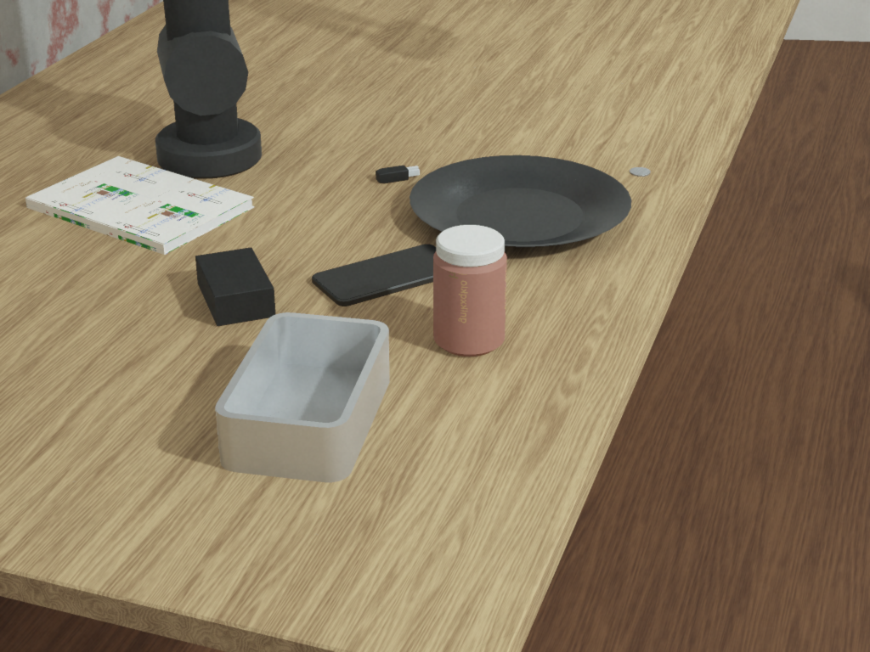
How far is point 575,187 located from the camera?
1.719m

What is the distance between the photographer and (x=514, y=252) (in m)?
1.590

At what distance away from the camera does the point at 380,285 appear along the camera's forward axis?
1505 mm

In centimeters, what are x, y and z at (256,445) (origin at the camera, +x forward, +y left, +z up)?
(120.8, 15.0, -10.0)

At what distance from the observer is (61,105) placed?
78.32 inches

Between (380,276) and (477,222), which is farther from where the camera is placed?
(477,222)

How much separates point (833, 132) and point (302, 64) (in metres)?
2.134

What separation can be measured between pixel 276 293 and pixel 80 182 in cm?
36.4

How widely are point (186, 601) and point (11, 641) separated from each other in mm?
1153

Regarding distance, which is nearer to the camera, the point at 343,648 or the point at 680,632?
the point at 343,648

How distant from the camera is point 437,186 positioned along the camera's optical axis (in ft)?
5.599

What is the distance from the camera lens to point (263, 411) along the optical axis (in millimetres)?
1304

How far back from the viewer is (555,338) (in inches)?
56.08

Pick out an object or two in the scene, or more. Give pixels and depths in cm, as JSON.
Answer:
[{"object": "bin", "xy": [306, 388], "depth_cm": 133.8}, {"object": "plug", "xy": [396, 173], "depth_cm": 175.2}]

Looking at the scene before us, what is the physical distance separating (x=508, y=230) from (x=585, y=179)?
0.150 metres

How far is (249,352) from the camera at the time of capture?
129.2 cm

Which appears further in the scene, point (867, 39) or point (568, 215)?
point (867, 39)

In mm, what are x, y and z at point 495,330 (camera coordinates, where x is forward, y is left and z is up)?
(1384, -58, -4)
